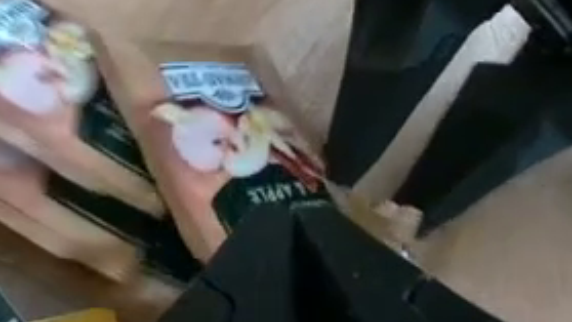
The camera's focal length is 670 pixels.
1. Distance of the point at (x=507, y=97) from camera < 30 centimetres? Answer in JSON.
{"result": true}
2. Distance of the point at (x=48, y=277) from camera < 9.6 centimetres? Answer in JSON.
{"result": false}
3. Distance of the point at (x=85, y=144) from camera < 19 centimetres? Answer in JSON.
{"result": true}
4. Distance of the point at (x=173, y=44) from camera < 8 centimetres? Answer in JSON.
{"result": false}
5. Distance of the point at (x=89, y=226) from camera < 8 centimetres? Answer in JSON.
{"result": false}
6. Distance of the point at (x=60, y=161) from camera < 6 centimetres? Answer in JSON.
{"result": false}
